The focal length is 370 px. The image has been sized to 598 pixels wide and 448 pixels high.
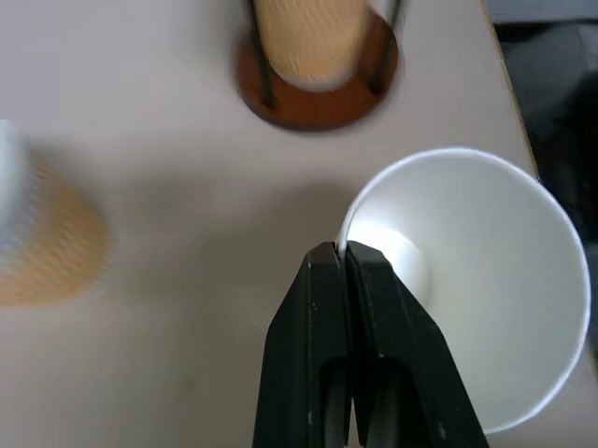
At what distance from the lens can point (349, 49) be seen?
0.222 metres

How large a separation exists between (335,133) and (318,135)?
11 mm

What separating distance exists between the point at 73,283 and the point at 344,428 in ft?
0.580

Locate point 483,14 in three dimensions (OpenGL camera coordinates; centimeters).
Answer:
(12.8, 14.7, -25.2)

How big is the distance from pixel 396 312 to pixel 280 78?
0.206 m

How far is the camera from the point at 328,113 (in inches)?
8.79

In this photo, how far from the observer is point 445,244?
14.9cm

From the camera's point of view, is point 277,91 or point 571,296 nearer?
point 571,296

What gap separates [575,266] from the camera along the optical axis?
0.102 m

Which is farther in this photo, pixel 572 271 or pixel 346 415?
pixel 572 271

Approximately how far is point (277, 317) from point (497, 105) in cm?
22.7

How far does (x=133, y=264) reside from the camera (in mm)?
202

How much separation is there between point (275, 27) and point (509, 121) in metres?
0.154

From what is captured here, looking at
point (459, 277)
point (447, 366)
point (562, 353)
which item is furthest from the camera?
point (459, 277)

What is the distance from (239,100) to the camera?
0.773 ft

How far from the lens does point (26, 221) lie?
14.6 centimetres

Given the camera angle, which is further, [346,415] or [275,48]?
[275,48]

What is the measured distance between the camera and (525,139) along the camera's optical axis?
22.4cm

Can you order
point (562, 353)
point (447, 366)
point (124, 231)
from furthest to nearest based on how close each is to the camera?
point (124, 231) > point (562, 353) > point (447, 366)

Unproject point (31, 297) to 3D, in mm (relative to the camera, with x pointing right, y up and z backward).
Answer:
(-130, -35, -177)

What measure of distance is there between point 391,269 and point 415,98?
0.613 ft

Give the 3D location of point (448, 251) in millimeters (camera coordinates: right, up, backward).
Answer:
(61, -11, -150)

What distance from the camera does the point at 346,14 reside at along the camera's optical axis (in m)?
0.197
